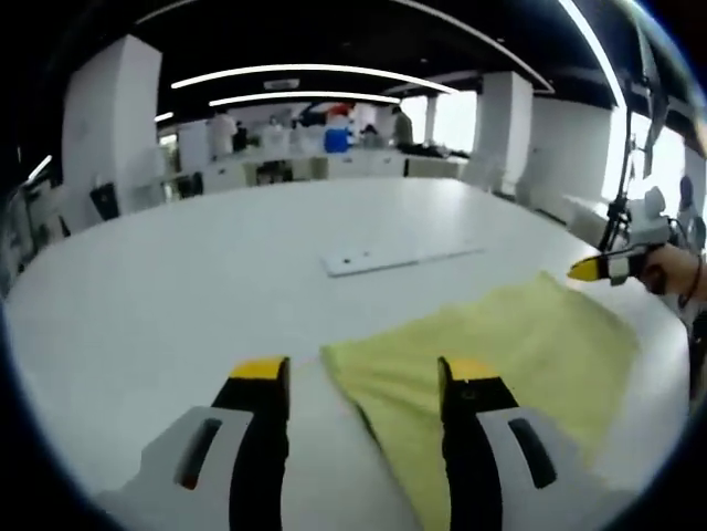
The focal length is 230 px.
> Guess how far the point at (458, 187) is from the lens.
34.4 in
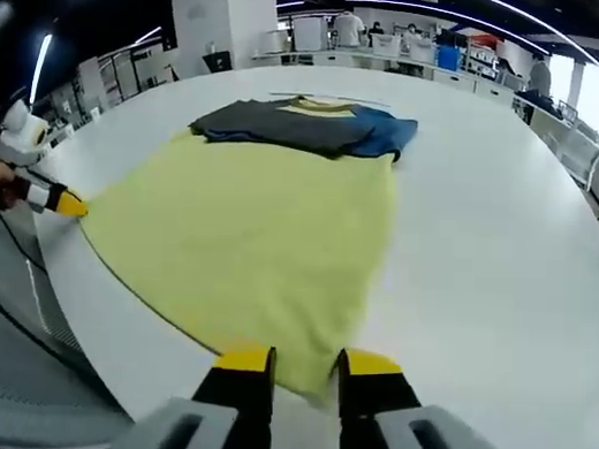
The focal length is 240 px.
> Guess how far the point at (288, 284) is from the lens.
5.8 in
